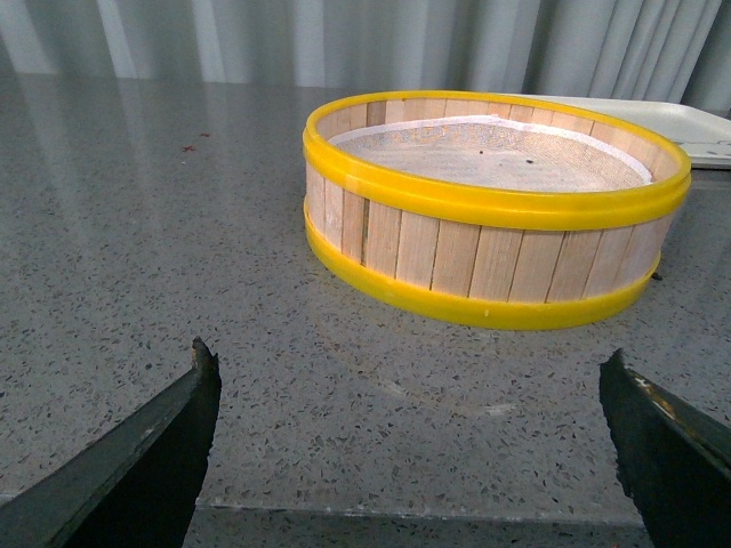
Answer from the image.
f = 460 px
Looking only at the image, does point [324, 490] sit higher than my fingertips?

no

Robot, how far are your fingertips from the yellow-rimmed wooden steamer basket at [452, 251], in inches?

4.2

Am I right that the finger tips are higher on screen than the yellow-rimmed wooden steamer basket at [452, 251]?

no

